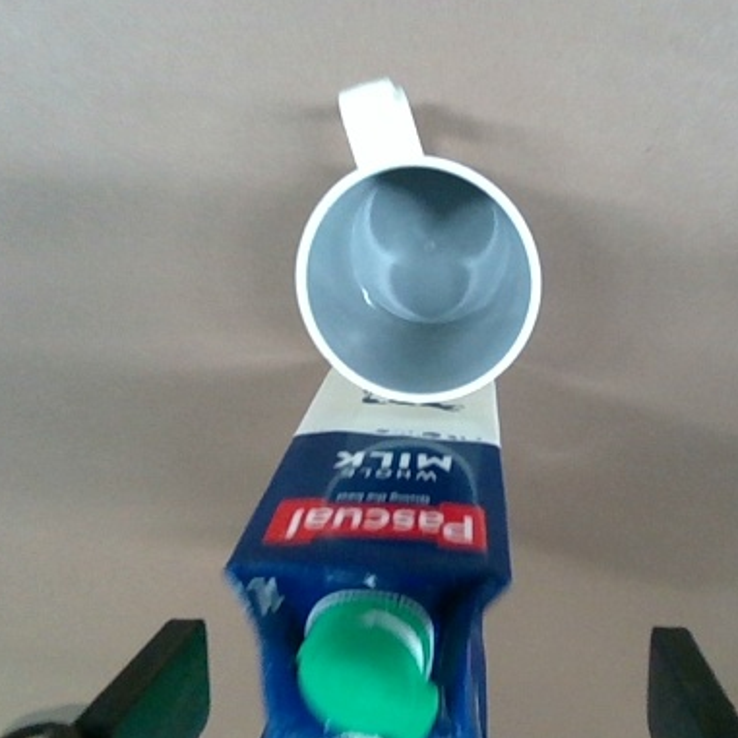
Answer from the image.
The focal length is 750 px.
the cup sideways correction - left: 17 millimeters
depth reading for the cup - 343 millimeters
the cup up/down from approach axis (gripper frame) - up: 98 millimeters
